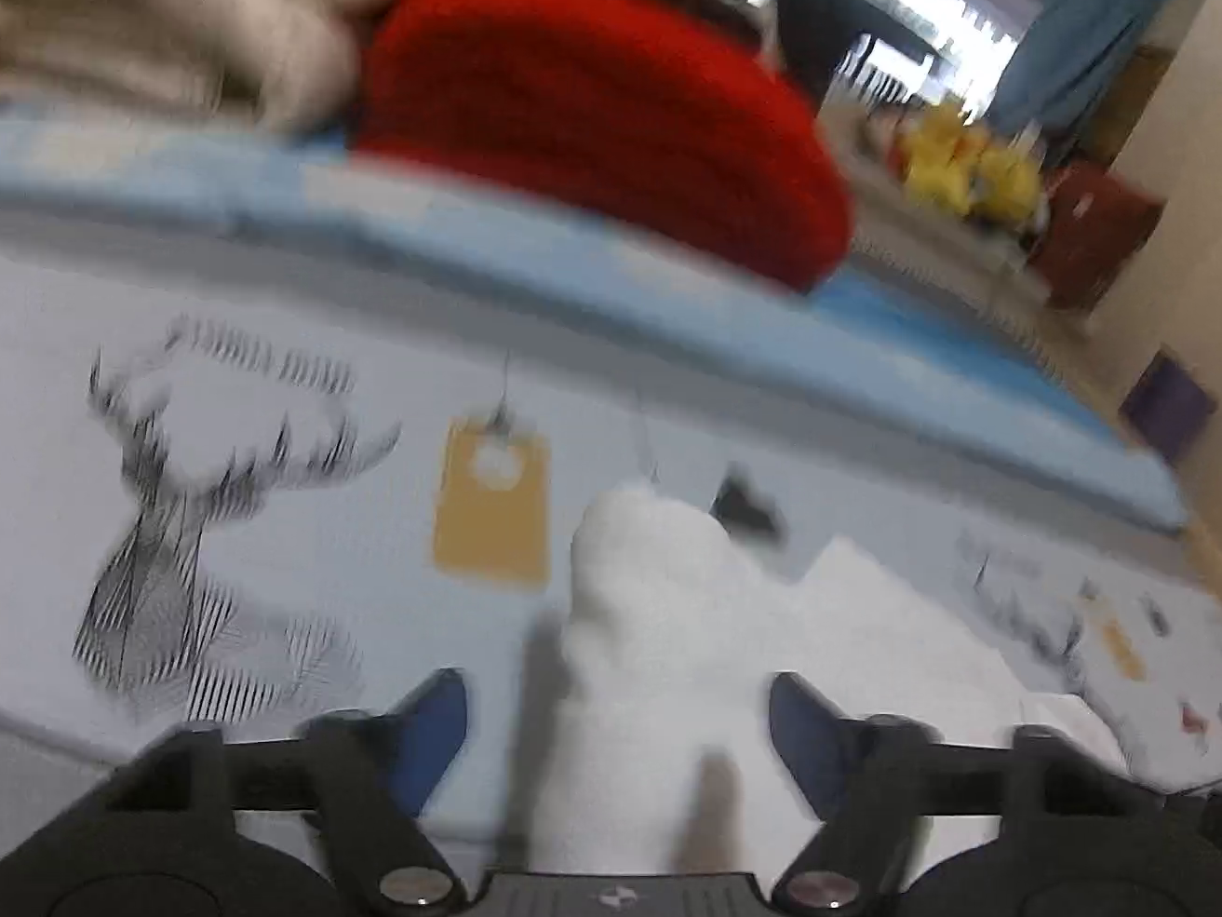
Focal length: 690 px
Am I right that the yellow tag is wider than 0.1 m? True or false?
false
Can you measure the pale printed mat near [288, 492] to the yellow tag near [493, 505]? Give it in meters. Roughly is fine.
0.11
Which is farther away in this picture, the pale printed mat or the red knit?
red knit
